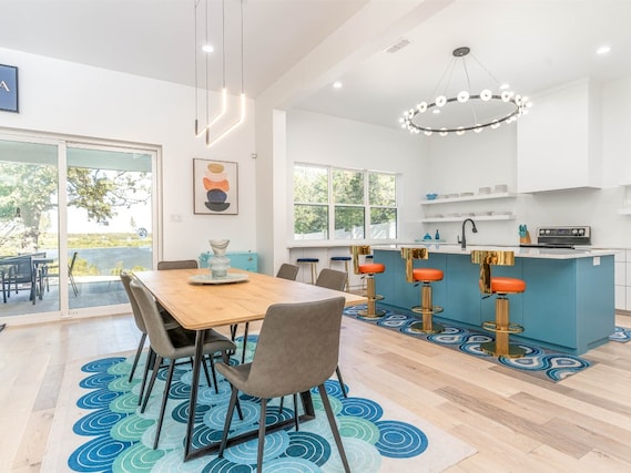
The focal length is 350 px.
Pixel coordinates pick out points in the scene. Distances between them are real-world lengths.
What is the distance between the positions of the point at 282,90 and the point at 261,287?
3.49 m

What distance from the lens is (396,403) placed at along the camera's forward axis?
2.25 metres

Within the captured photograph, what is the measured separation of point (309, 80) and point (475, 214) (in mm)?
4356

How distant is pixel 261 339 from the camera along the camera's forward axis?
140cm

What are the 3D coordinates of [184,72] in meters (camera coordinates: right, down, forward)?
(-1.76, -2.20, 4.79)

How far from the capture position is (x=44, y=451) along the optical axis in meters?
1.81

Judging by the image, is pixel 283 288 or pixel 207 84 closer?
pixel 283 288

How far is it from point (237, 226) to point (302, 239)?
1.25 metres

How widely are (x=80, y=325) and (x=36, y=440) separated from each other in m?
2.81

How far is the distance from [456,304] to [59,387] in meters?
3.73

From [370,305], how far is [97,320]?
3.52 metres

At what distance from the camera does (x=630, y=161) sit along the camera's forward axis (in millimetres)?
4874

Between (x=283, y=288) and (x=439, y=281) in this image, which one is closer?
(x=283, y=288)

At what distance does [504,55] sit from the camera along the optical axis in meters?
4.24

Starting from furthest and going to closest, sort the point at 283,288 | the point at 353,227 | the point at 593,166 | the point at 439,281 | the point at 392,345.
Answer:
1. the point at 353,227
2. the point at 593,166
3. the point at 439,281
4. the point at 392,345
5. the point at 283,288

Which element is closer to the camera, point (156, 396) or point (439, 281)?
point (156, 396)

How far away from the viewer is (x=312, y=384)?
60.6 inches

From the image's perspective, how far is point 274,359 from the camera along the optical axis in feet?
4.69

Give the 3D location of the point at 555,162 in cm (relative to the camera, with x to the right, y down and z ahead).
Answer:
(355, -110, 522)

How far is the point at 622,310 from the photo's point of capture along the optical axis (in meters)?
4.65

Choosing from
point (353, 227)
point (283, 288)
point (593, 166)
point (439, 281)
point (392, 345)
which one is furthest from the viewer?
point (353, 227)

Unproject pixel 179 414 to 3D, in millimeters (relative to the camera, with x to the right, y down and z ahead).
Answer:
(-827, 1083, 2159)

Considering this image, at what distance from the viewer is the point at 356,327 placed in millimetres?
4116
